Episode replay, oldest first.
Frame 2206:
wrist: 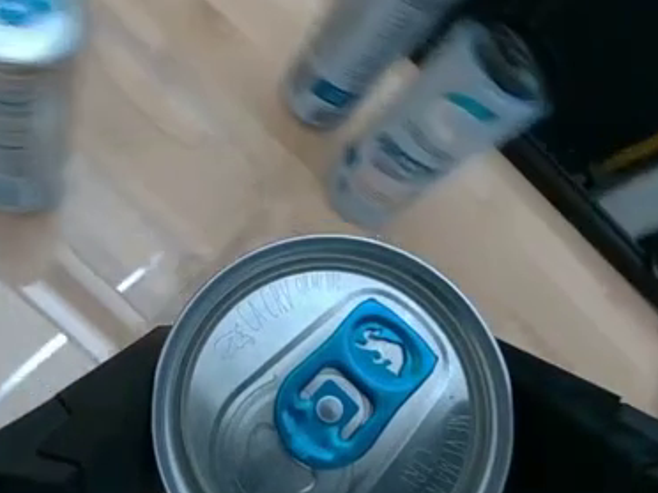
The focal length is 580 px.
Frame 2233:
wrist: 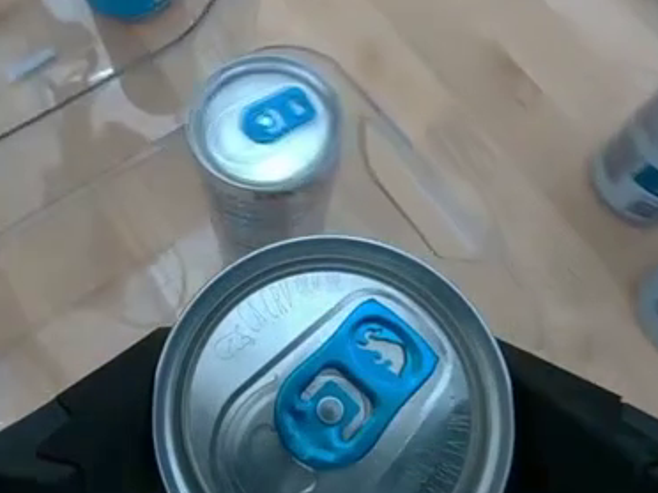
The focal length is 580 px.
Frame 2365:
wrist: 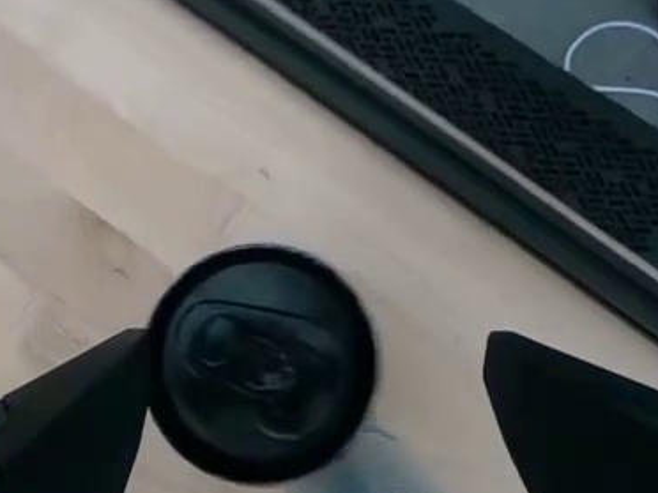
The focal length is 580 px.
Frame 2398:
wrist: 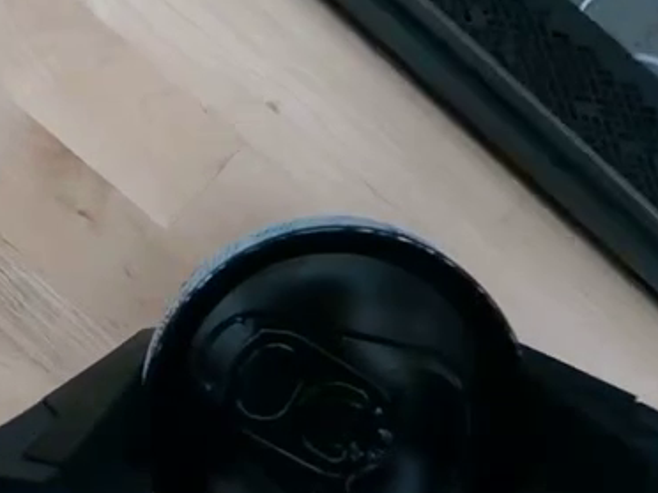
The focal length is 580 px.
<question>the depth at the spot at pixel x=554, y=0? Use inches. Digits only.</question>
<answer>21.0</answer>
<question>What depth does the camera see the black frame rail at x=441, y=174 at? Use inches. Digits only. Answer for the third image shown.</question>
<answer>11.1</answer>
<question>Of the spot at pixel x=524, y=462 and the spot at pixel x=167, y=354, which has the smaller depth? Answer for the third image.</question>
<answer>spot at pixel x=524, y=462</answer>
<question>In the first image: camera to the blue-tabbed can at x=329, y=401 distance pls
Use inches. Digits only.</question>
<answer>3.4</answer>
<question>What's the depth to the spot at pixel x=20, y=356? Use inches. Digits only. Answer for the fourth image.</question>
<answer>8.6</answer>
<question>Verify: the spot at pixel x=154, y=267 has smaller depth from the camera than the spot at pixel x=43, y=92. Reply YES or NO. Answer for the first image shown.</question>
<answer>NO</answer>
